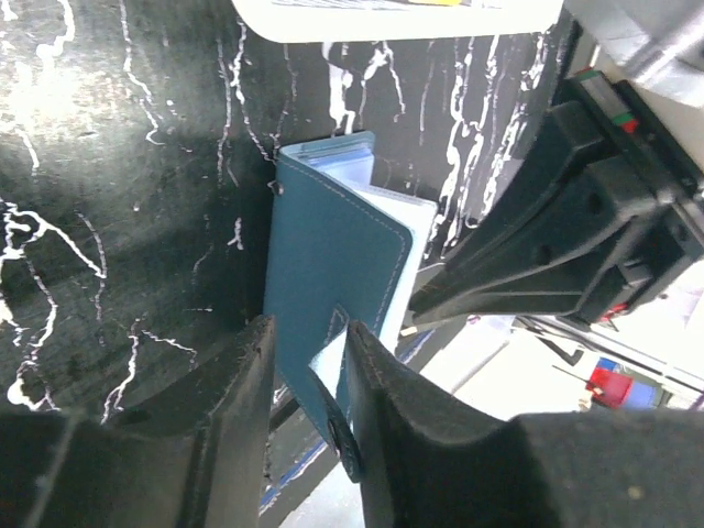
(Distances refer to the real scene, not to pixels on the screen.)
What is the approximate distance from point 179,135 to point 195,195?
0.025m

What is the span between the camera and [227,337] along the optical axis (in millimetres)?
231

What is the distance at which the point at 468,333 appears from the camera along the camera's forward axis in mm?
651

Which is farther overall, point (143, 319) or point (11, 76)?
point (143, 319)

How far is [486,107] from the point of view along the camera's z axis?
1.270ft

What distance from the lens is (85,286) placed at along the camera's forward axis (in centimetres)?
15.6

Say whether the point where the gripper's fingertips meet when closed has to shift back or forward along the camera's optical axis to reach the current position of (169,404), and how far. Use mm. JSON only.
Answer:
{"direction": "back", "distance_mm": 72}

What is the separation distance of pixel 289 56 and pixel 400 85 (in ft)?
0.312

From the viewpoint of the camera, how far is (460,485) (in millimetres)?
49

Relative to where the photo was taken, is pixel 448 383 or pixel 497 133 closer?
pixel 497 133

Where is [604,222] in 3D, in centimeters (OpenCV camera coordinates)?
(8.4, -1.4, 16.5)

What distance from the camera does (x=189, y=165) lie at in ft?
0.567

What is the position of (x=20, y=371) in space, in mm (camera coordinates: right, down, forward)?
(-110, 35, 147)

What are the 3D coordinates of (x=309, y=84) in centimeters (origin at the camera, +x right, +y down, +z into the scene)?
(-1.9, -7.9, 20.9)

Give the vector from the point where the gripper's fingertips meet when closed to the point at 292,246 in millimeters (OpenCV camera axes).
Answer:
(-13, -27, 62)

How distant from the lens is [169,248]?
180 millimetres

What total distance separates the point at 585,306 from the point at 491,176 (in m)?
0.260

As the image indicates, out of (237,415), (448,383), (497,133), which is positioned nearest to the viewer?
(237,415)

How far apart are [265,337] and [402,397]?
0.053 metres

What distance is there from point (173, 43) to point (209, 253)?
0.083 metres

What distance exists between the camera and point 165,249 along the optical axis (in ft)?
0.586

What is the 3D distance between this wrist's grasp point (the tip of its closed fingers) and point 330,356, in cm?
6.3

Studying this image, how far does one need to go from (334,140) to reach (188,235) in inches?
3.58

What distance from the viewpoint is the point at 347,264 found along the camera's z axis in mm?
186

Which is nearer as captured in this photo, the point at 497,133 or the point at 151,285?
the point at 151,285

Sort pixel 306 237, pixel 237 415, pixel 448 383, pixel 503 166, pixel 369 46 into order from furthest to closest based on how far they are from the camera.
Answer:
pixel 448 383, pixel 503 166, pixel 369 46, pixel 306 237, pixel 237 415

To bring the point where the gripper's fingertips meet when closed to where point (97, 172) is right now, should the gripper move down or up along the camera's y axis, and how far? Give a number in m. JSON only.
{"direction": "up", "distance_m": 0.048}
